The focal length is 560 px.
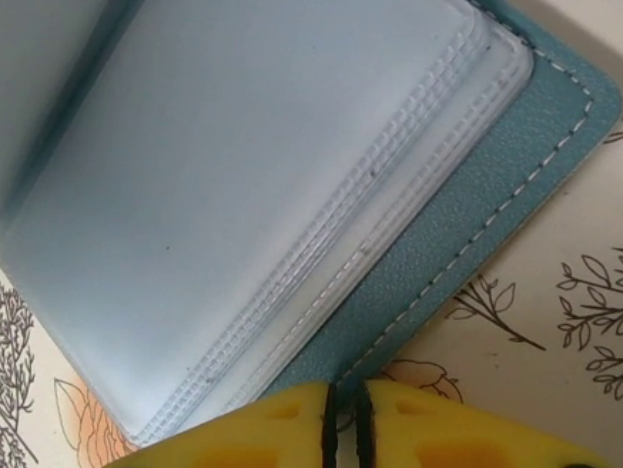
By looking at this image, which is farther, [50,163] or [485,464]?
[50,163]

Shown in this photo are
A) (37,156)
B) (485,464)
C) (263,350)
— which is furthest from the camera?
(37,156)

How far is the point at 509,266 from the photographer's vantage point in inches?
3.32

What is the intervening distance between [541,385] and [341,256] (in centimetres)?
3.6

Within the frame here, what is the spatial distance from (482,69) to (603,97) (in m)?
0.017

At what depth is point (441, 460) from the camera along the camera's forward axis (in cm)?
7.3

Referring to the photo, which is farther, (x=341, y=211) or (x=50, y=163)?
(x=50, y=163)

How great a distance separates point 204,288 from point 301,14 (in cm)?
4.7

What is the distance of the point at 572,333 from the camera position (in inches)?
3.19

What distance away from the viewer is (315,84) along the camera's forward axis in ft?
0.277

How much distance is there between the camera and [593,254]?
3.11 inches

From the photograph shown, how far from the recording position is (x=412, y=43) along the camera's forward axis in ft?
0.255

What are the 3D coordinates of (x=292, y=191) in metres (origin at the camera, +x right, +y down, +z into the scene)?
(-0.003, -0.007, 0.087)

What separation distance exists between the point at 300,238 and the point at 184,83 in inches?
1.37

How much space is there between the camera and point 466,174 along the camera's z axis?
7.9 centimetres

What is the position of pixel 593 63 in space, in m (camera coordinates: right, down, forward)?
(0.041, -0.025, 0.077)

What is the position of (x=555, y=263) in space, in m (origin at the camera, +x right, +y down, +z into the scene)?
(0.036, 0.004, 0.081)

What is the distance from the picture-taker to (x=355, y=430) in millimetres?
96

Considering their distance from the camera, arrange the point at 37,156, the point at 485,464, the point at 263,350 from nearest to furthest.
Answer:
1. the point at 485,464
2. the point at 263,350
3. the point at 37,156

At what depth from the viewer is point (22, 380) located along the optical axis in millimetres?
136

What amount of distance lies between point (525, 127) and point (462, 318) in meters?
0.031

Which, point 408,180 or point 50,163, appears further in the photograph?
point 50,163

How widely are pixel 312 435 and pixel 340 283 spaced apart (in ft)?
0.076
